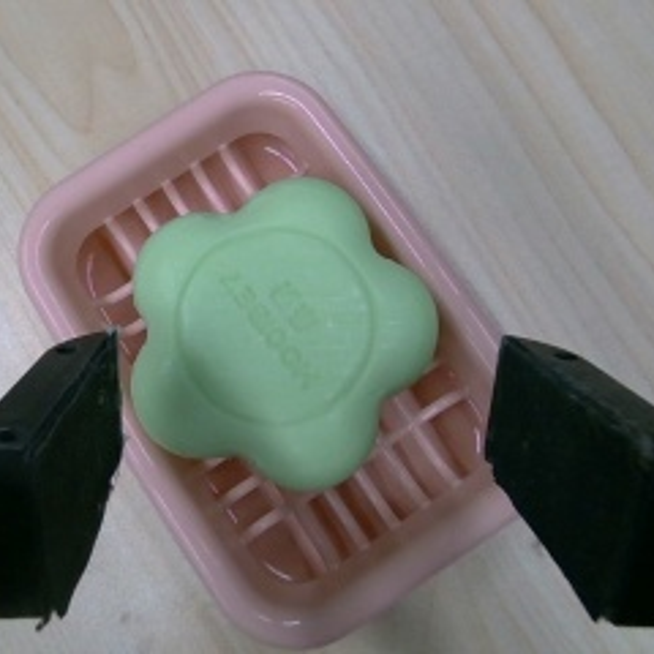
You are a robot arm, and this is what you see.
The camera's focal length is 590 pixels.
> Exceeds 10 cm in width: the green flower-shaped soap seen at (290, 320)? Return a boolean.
false
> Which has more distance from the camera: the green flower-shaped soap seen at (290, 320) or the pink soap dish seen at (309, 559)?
the pink soap dish
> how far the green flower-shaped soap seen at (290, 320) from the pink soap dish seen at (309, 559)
~6.3 cm
